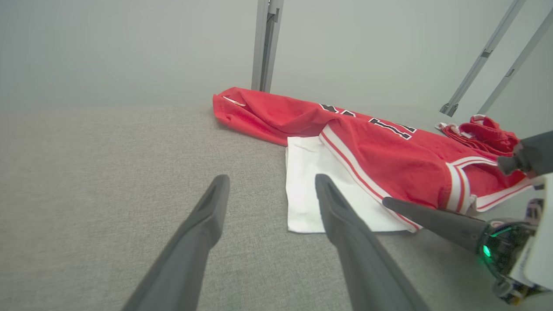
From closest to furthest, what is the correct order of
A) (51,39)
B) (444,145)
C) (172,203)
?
(172,203) → (444,145) → (51,39)

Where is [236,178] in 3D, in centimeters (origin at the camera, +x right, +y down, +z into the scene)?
(-4.3, 2.5, 23.5)

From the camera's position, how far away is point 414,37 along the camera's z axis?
753 millimetres

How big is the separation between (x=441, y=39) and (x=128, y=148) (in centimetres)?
105.2

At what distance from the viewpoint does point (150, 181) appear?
0.215 metres

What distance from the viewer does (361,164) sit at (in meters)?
0.248

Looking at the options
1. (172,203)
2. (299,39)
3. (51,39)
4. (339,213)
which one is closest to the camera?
(339,213)

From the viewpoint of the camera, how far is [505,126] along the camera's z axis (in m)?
0.868

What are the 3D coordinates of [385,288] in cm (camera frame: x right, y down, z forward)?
(2.8, 3.4, 5.4)

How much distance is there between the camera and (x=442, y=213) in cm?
18.2

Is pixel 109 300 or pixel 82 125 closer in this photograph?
pixel 109 300

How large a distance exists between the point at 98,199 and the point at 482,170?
42.3cm

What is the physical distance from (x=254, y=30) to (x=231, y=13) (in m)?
0.074

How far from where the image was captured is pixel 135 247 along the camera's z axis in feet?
0.541

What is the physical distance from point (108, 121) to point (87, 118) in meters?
0.035

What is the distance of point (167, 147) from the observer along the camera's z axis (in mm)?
260

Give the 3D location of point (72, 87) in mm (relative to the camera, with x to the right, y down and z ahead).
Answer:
(-528, -175, 532)

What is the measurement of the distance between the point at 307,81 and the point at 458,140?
1.601 feet

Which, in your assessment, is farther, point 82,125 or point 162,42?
point 162,42

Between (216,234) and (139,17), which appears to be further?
(139,17)

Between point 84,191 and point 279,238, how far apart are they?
0.183m

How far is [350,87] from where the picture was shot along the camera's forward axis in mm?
822

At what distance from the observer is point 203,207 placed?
0.084 metres
